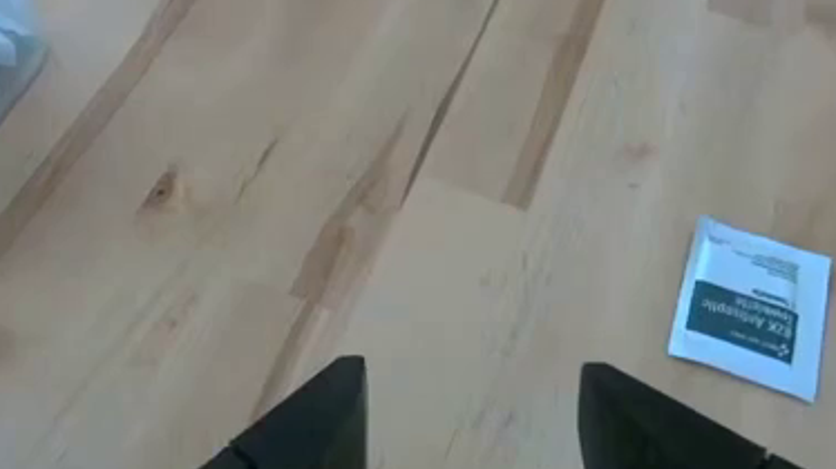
Q: would the white printed packet at (x=749, y=324) be more than 0.1 m across
Return a boolean.
A: false
